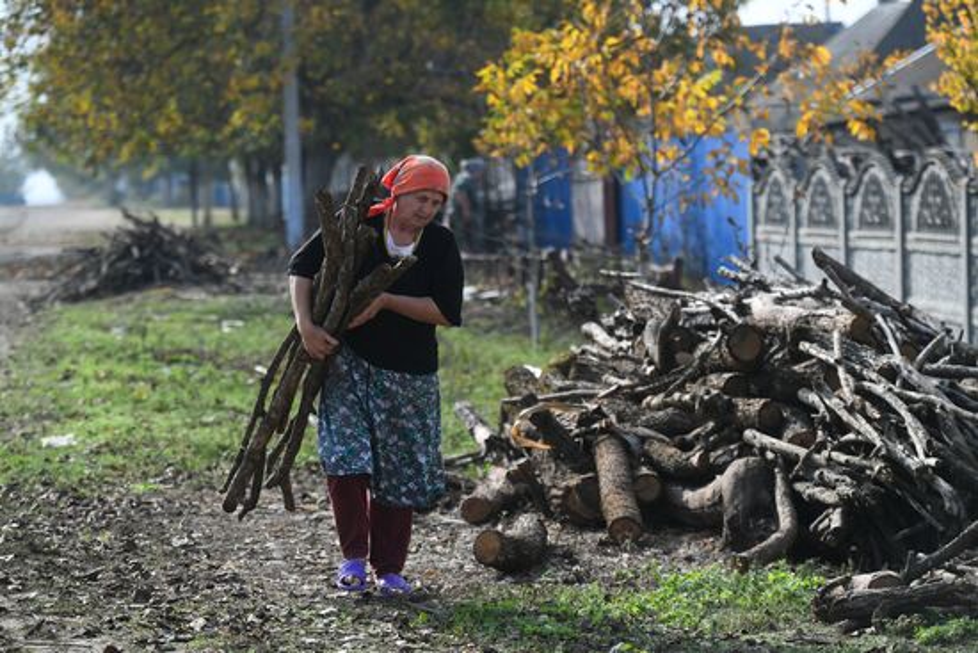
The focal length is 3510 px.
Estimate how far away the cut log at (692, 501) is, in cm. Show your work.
Endpoints: (662, 499), (721, 499)
True span ≈ 28.2 cm
Span in pixels = 721 - 662 = 59 px
Depth = focal length * true span / span in pixels = 3510 * 28.2 / 59 = 1677.7 cm
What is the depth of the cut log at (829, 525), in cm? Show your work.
Endpoints: (831, 507), (830, 548)
True span ≈ 17.8 cm
Span in pixels = sqrt((831 - 830)^2 + (548 - 507)^2) = 41 px
Depth = focal length * true span / span in pixels = 3510 * 17.8 / 41 = 1523.9 cm
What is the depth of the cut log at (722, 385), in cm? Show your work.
Endpoints: (701, 384), (750, 384)
True span ≈ 24.4 cm
Span in pixels = 750 - 701 = 49 px
Depth = focal length * true span / span in pixels = 3510 * 24.4 / 49 = 1747.8 cm
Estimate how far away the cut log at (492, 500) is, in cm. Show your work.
Endpoints: (515, 470), (464, 522)
True span ≈ 37.7 cm
Span in pixels = sqrt((515 - 464)^2 + (522 - 470)^2) = 73 px
Depth = focal length * true span / span in pixels = 3510 * 37.7 / 73 = 1812.7 cm
